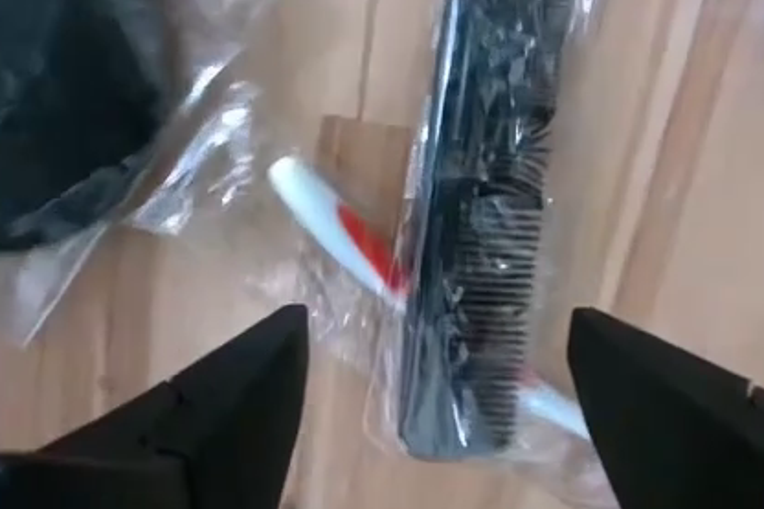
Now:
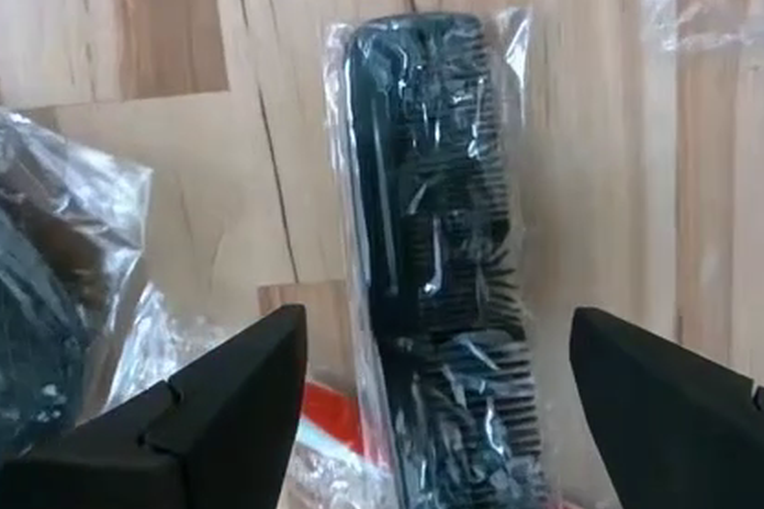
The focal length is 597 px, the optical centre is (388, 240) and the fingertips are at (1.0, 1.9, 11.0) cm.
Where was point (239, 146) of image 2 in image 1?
out of view
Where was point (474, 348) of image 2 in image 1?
[502, 208]
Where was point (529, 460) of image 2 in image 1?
[519, 309]
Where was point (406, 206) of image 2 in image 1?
[480, 77]
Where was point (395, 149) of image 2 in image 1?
[484, 26]
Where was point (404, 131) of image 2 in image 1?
[494, 13]
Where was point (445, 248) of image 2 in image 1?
[504, 118]
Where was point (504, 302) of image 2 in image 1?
[534, 175]
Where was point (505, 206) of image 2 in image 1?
[555, 97]
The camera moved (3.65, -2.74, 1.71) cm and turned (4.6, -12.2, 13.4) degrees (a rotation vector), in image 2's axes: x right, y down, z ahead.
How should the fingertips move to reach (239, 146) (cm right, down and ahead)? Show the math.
In image 1: out of view, so can't triangulate
Depth: about 11.6 cm
Right of the camera = (x - centre x) * depth / focal length = (239 - 388) * 11.6 / 597 = -2.9 cm
Down from the camera = (y - centre y) * depth / focal length = (146 - 240) * 11.6 / 597 = -1.8 cm
From the fingertips = (right, down, depth) - fingertips = (-2.9, -1.8, 11.6) - (1.0, 1.9, 11.0) = (-3.9, -3.7, 0.6) cm
Between the fingers? no
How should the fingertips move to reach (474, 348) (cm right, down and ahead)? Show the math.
In image 1: (502, 208)
Lens distortion: small
Without the rotation = (502, 208) rotated by (-4.6, 12.2, -13.4) degrees = (634, 213)
Disparity in x = 634 - 474 = 160 px
Pixels from centre = 634 - 388 = 246 px
Depth = (focal length * move right - pixels from centre * move ahead) / disparity = (597 * 3.65 - 246 * 1.71) / 160 = (2179.05 - 420.66) / 160 = 1758.39 / 160 = 11.0 cm
Right of the camera = (x - centre x) * depth / focal length = (474 - 388) * 11.0 / 597 = 1.6 cm
Down from the camera = (y - centre y) * depth / focal length = (348 - 240) * 11.0 / 597 = 2.0 cm
From the fingertips = (right, down, depth) - fingertips = (1.6, 2.0, 11.0) - (1.0, 1.9, 11.0) = (0.6, 0.1, 0.0) cm
Between the fingers? yes
